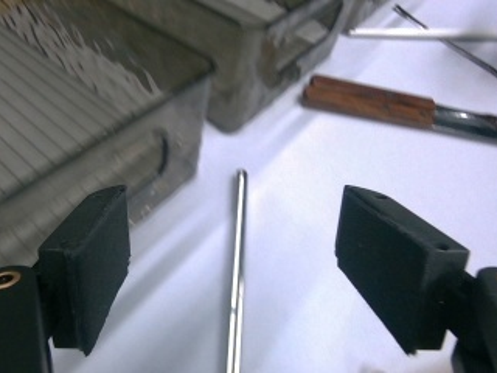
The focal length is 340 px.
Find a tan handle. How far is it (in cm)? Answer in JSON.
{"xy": [339, 97], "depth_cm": 25.2}
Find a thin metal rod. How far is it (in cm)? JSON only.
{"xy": [241, 207], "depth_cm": 19.9}
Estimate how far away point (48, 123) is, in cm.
22.1
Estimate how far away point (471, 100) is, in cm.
28.5
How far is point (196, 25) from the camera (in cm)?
19.1
